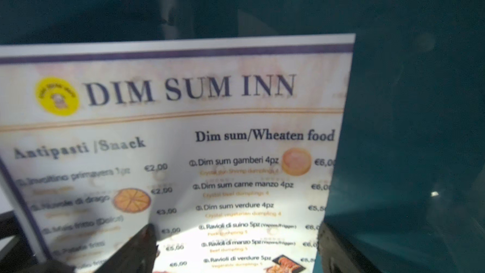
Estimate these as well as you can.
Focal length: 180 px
(1) Estimate the camera's range to the dim sum inn menu located at (185,135).
Options: 84 mm | 41 mm
Solution: 84 mm
(2) Teleop check: in the wrist view, should I jog up or down to line up with the dim sum inn menu located at (185,135), and how far?
Options: 49 mm up | 49 mm down
Solution: 49 mm up
(3) What's the lateral misalignment of the dim sum inn menu located at (185,135) relative to the jaws?
Options: 24 mm to the left | 24 mm to the right
Solution: 24 mm to the left
